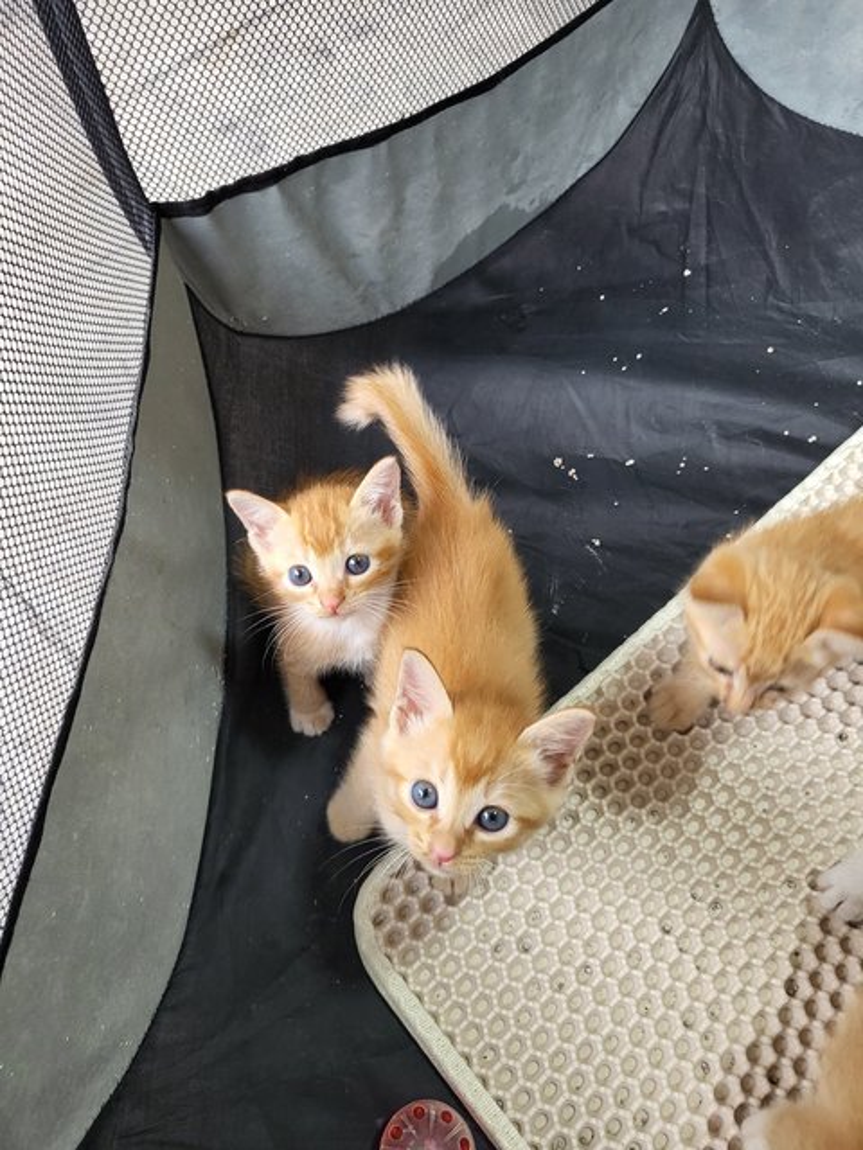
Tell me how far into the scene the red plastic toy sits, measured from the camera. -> About 66.0 centimetres.
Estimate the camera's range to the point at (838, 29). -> About 82.8 centimetres.
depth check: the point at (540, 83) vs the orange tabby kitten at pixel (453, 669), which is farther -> The point at (540, 83).
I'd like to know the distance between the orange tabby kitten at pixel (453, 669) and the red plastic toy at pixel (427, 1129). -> About 22.0 centimetres.
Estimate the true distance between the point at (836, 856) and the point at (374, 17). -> About 46.8 centimetres.
